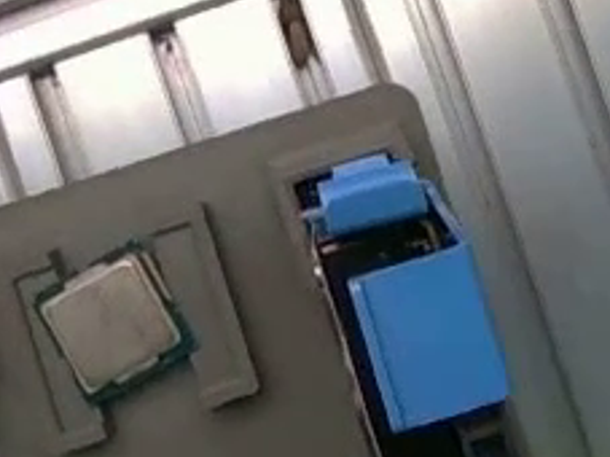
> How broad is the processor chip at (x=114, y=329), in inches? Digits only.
1.3
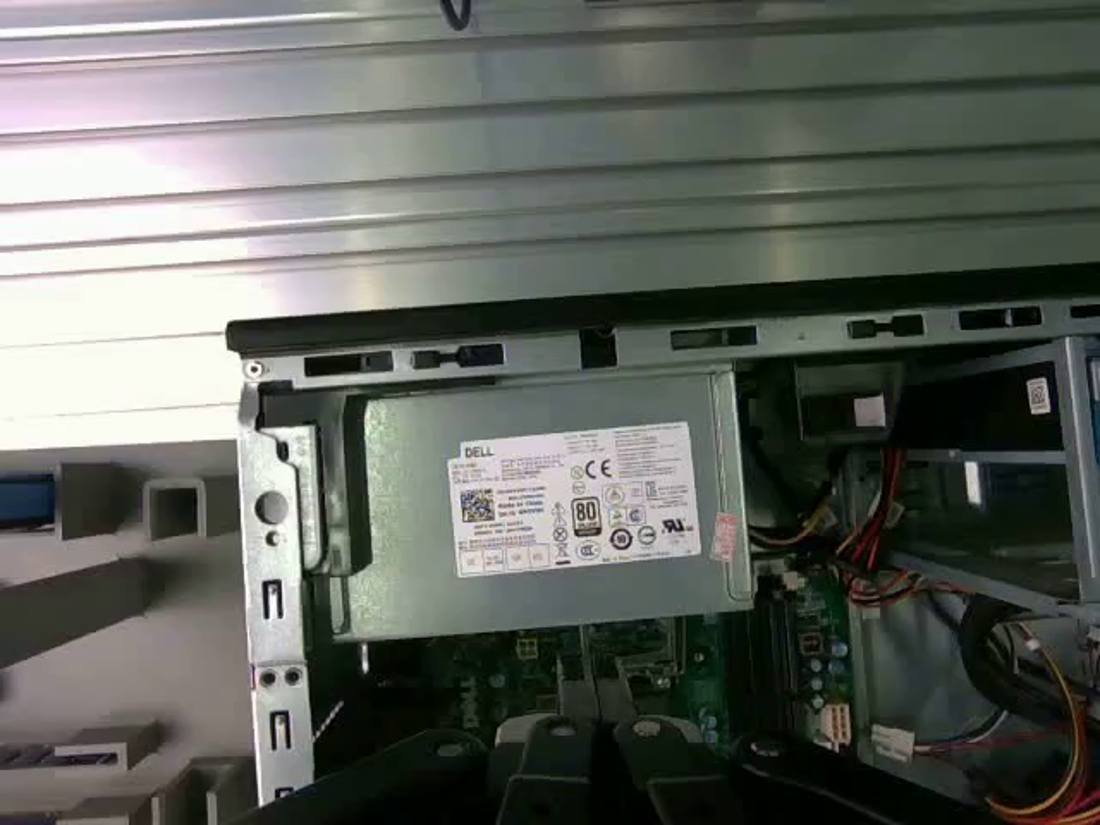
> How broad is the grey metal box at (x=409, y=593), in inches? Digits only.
3.0
